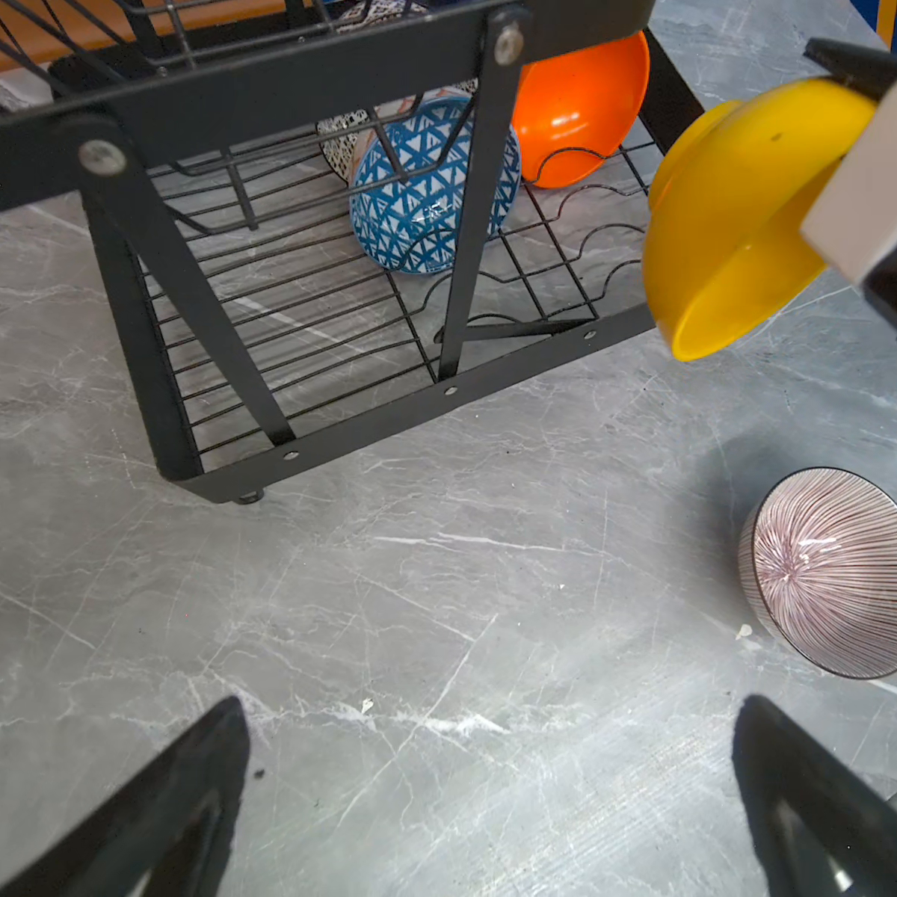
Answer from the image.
> Toward which side of the picture must the orange bowl at (549, 113) be pushed to come into line with the gripper?
Left.
> In the frame, is the yellow bowl at (729, 263) right or left of the jaws?
Right.
> If the dish rack at (291, 350) stays put, which way does the yellow bowl at (729, 263) go to reach it, right or left?
Left.
> left or right: which way does the blue bowl at (405, 216) go to reach the orange bowl at (549, 113)?
Right.
